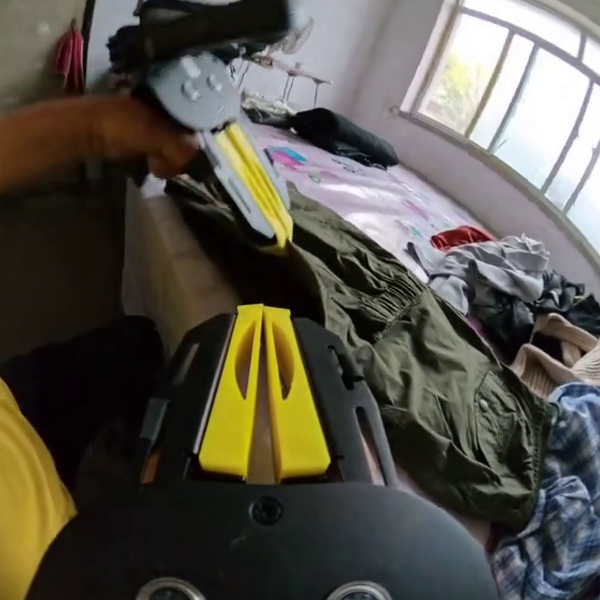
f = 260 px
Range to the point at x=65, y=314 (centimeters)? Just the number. 94.3
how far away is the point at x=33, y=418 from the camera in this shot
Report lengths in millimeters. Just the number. 241
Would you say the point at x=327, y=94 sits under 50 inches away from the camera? No.
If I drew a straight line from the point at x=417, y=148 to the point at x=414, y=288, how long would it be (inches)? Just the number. 110.8
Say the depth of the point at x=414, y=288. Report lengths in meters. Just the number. 0.426
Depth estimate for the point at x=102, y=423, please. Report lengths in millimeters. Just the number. 332
